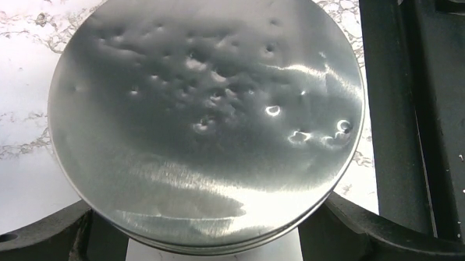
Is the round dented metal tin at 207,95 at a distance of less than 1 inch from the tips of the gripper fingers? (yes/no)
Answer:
No
